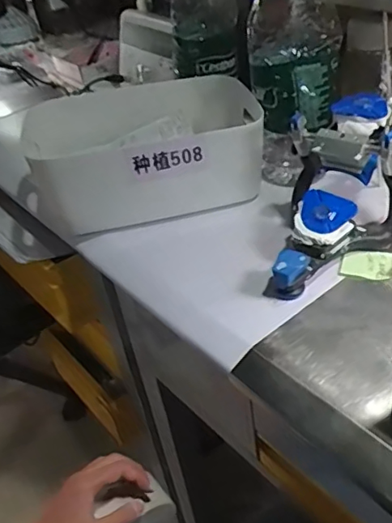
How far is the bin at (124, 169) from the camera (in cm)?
74.8
